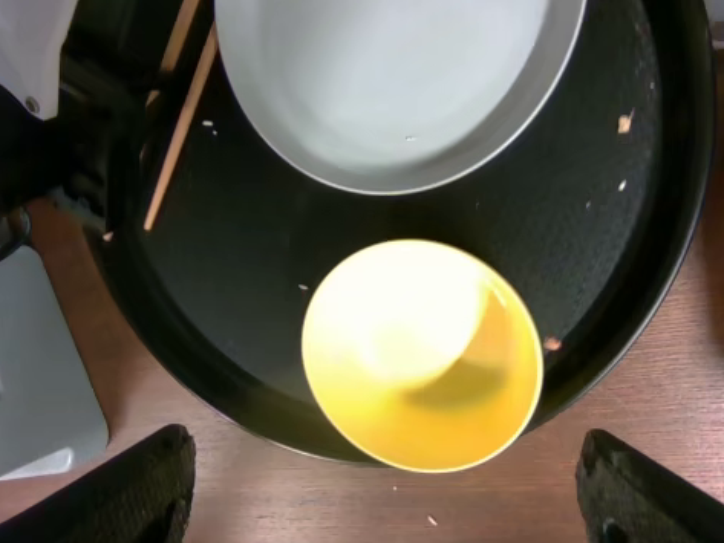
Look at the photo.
In camera coordinates, the spot at 294,433 has a depth of 325 mm.
The distance of the spot at 181,372 from the spot at 195,407 is about 41 mm.
Out of the spot at 195,407 and the spot at 374,110, closest to the camera is the spot at 374,110.
Measured from the camera, the spot at 357,115 is 272 mm away.
As the crow flies, the spot at 159,271 to the spot at 374,110 is 188 mm.
Between the spot at 688,436 and the spot at 181,372, the one that comes first in depth is the spot at 688,436.
The actual distance between the spot at 688,436 and the spot at 357,115 is close to 246 mm.
The camera is separated from the spot at 159,271 by 349 mm.
